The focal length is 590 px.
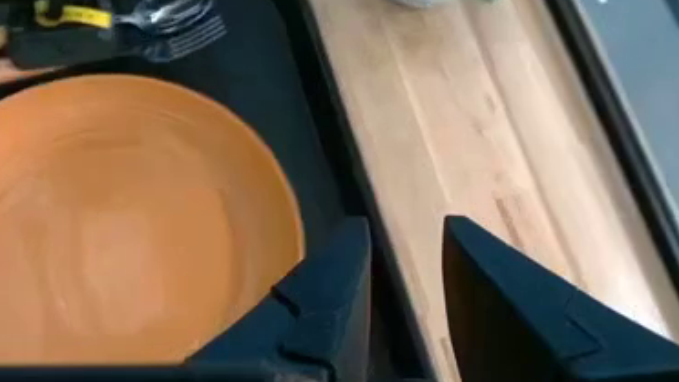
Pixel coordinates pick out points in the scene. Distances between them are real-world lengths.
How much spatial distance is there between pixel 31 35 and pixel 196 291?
0.19 meters

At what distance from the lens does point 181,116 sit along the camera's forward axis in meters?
0.43

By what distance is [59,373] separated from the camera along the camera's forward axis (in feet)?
0.12

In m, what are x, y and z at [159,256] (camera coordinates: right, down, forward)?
(-0.123, 0.044, 0.416)

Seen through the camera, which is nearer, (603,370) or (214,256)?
(603,370)

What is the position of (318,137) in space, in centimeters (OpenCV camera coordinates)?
(-1.7, -4.4, 47.9)

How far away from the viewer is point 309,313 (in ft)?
0.23

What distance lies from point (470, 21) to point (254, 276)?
0.32 metres

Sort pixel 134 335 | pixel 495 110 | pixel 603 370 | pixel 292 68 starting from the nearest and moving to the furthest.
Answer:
pixel 603 370 < pixel 134 335 < pixel 292 68 < pixel 495 110

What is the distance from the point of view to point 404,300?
0.44m

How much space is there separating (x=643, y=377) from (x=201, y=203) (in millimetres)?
402

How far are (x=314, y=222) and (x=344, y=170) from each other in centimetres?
4.6

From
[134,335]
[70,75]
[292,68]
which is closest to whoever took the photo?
[134,335]

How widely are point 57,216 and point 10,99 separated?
0.273ft

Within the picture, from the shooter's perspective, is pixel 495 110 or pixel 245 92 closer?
pixel 245 92

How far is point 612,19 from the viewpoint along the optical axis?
5.761 ft

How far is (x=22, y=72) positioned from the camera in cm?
38.9

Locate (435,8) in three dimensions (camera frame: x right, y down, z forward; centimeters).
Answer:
(9.1, -17.4, 54.8)

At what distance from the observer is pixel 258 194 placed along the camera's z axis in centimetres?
42.7

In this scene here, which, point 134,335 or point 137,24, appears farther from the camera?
point 137,24

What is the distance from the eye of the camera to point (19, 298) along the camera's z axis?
38.6 centimetres

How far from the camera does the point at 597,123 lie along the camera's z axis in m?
0.56

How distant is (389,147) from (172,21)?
7.99 inches
